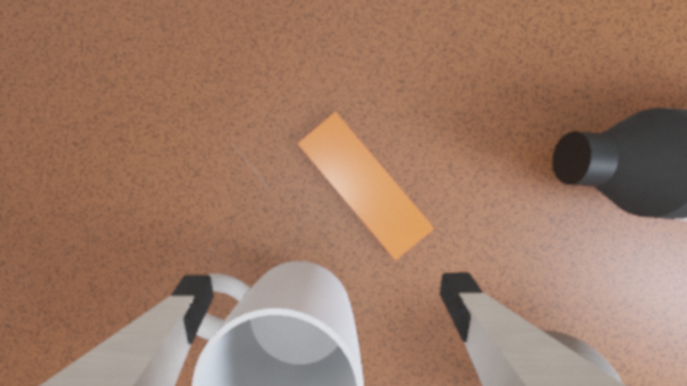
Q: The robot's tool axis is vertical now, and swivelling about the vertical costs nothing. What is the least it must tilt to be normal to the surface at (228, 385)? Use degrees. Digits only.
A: 89
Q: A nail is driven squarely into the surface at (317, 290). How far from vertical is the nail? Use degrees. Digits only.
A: 89
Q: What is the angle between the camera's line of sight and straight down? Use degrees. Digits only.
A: 4
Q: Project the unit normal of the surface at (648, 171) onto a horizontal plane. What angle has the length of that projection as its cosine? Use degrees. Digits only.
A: 53
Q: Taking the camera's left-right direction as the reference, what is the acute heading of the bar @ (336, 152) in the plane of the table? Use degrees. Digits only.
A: 50
